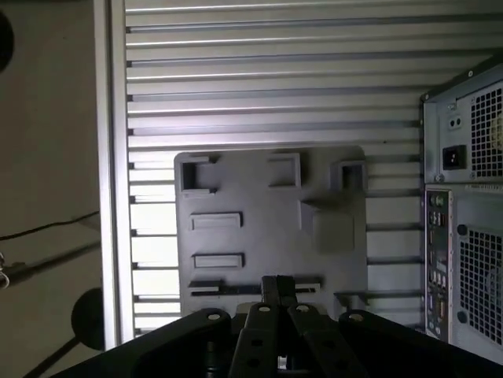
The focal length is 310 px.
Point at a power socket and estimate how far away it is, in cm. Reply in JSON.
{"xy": [453, 157], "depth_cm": 31.5}
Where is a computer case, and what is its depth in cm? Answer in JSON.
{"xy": [464, 237], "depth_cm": 28.2}
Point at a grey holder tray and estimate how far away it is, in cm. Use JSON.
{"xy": [259, 198], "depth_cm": 35.4}
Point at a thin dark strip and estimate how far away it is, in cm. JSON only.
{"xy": [236, 289], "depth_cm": 35.4}
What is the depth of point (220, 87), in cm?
36.0
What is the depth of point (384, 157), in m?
0.357
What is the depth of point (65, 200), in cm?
118.4
